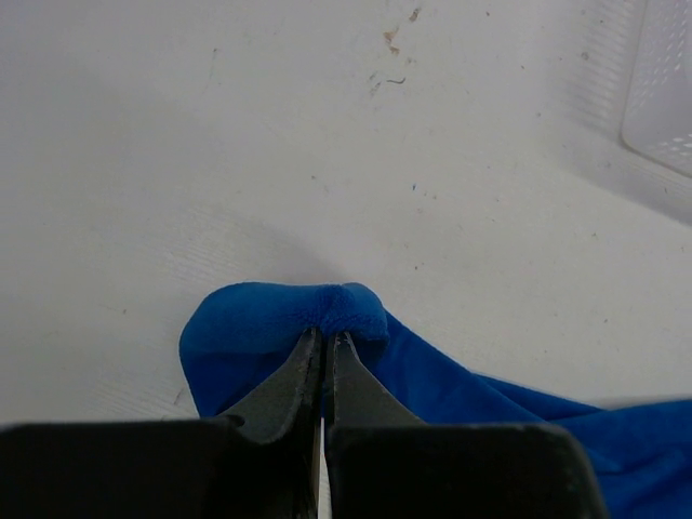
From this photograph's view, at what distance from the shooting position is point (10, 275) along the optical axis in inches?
10.51

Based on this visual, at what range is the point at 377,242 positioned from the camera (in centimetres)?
31.3

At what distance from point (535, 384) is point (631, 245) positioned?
0.148 meters

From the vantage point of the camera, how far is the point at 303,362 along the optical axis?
10.6 cm

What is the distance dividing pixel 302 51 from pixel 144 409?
0.284 metres

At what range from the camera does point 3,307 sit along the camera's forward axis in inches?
10.35

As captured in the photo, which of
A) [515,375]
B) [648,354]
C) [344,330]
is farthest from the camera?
[648,354]

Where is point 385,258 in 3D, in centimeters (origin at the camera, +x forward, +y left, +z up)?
(31.2, -2.4, 0.3)

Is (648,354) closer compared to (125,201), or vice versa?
(125,201)

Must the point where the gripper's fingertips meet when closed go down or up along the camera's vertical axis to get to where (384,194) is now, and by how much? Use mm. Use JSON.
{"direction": "up", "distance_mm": 77}

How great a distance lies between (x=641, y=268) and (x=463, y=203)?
16.4 cm

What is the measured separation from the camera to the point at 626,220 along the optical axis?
0.354 metres

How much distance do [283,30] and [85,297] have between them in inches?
9.68

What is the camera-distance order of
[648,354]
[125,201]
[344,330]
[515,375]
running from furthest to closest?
[648,354] → [515,375] → [125,201] → [344,330]

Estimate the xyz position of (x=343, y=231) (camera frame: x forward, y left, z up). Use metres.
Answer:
(0.310, 0.007, 0.023)

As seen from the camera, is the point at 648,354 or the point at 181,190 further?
the point at 648,354

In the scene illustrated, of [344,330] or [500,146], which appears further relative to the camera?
[500,146]

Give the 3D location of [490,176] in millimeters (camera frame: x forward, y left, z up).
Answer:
(339, -111, 70)

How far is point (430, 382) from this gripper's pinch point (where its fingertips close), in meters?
0.168

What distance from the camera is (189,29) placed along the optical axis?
0.318 meters

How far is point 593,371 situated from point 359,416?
315mm

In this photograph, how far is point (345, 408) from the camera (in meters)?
0.079

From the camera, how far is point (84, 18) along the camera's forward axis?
0.306 m

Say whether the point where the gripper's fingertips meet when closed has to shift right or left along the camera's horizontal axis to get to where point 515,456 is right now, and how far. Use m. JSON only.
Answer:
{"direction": "right", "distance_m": 0.021}

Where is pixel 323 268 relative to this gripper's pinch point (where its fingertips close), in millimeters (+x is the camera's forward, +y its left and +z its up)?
(154, 13, 20)

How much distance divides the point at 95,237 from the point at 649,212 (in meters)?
0.437

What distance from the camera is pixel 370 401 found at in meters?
0.083
